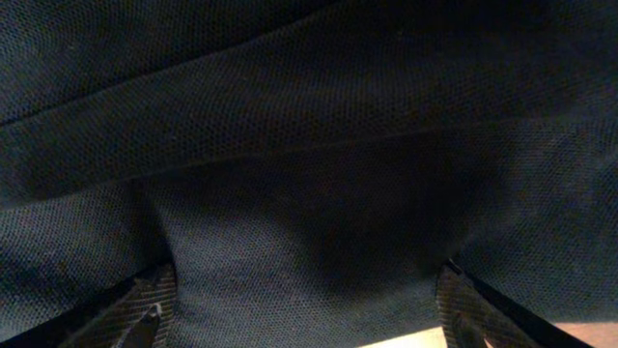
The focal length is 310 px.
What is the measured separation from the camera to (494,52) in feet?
0.251

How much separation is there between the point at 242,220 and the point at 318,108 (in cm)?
3.8

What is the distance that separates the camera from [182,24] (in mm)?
74

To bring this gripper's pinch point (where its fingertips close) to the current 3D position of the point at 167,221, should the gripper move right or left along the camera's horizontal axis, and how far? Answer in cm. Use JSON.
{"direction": "left", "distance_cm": 4.0}

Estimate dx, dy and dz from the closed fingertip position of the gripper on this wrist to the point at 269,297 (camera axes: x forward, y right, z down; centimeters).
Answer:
(0.2, -1.1, 0.4)

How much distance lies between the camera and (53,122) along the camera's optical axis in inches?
3.09

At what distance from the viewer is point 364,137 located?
0.079 metres

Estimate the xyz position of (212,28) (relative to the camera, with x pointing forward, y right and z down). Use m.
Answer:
(0.075, -0.022, -0.035)

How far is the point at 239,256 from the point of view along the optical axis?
93 millimetres

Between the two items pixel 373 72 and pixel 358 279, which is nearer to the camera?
pixel 373 72

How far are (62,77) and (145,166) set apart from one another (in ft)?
0.101

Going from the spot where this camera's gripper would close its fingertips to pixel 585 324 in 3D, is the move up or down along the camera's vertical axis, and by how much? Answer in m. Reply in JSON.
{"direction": "down", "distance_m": 0.019}

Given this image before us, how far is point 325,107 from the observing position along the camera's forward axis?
3.00 inches

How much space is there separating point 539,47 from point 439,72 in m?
0.026

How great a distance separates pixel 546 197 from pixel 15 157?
0.147 m

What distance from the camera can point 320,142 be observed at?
0.258 ft

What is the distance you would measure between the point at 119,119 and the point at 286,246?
56 millimetres

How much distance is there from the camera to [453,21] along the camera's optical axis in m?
0.075

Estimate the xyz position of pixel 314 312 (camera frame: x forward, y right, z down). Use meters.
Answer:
(0.098, 0.003, 0.044)

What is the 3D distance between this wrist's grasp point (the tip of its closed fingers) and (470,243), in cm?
5.2

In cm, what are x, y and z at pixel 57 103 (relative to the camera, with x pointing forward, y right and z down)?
(7.9, -6.4, -1.8)

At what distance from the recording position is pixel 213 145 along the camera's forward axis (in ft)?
0.249

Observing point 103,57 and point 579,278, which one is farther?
point 579,278
